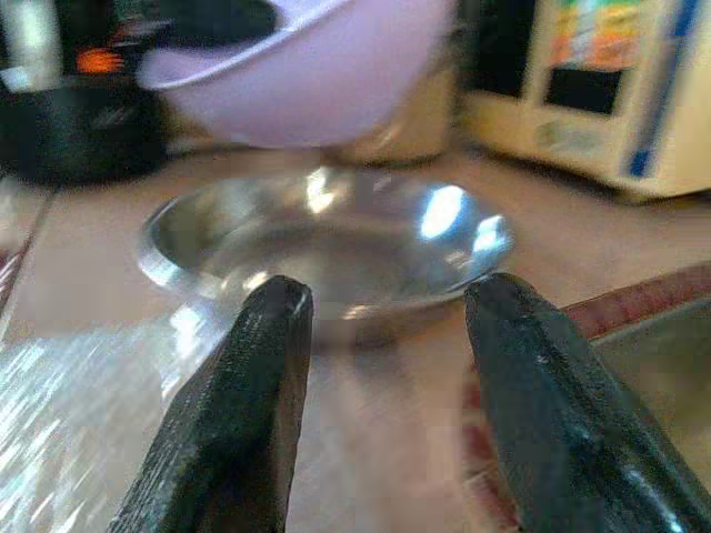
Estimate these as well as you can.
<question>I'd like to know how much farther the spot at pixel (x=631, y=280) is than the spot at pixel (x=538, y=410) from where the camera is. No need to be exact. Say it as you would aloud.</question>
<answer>nineteen centimetres</answer>
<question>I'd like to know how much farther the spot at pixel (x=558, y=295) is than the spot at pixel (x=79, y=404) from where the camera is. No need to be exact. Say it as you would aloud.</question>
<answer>seven centimetres</answer>
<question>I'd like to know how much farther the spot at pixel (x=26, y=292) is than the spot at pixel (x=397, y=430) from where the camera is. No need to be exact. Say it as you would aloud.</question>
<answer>eight centimetres</answer>
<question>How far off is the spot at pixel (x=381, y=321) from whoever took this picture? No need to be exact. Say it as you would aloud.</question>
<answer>eighteen centimetres</answer>
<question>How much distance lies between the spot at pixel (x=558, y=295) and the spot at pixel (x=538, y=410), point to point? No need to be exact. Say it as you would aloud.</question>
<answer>nineteen centimetres</answer>
